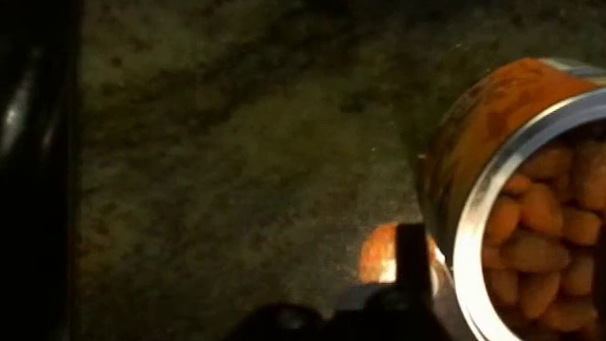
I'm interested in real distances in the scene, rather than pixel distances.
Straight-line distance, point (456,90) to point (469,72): 7 mm.
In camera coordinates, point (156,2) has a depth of 218 mm.
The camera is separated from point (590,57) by 219 mm.
